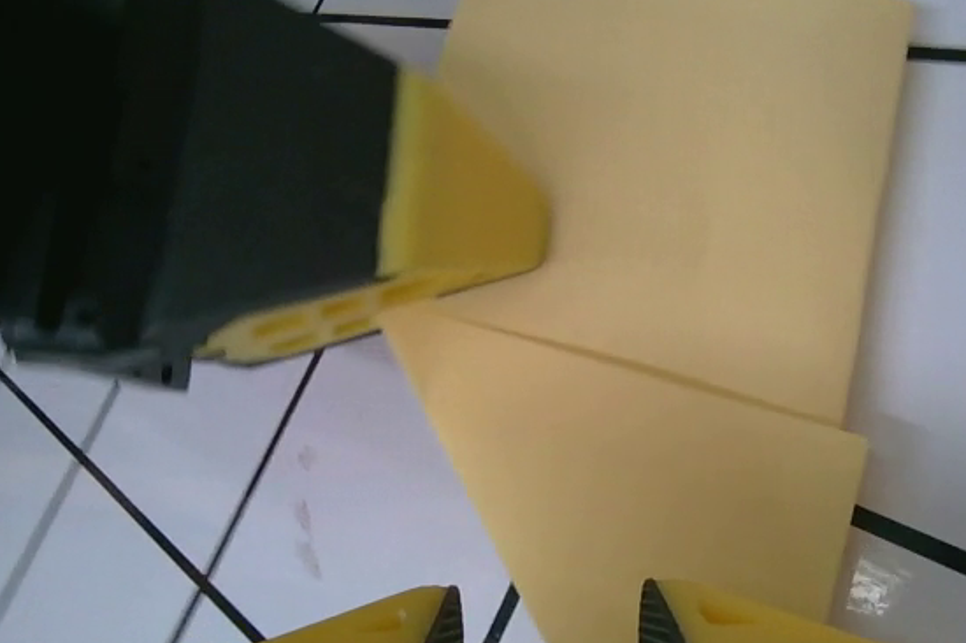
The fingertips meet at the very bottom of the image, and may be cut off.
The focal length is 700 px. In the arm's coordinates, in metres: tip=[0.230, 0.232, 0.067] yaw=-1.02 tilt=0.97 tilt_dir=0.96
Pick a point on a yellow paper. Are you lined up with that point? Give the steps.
Yellow paper: pixel (699, 111)
Spot straight below the gripper: (695, 628)
Offset right in the picture ≈ 0.018 m
Offset up in the picture ≈ 0.115 m
Picture right, in the arm's axes = (cos(yaw), sin(yaw)) = (cos(-1.02), sin(-1.02)) = (0.523, -0.852)
Picture up, in the arm's axes = (-sin(yaw), cos(yaw)) = (0.852, 0.523)
Move = offset right × picture right + offset up × picture up = 0.018 × (0.523, -0.852) + 0.115 × (0.852, 0.523) = (0.107, 0.045) m
Goal = tip + move = (0.230, 0.232) + (0.107, 0.045) = (0.337, 0.277) m
Distance to move = √(0.107² + 0.045²) = 0.116 m
Lined up (within 0.02 m)? 0.116 ≥ 0.02, so no
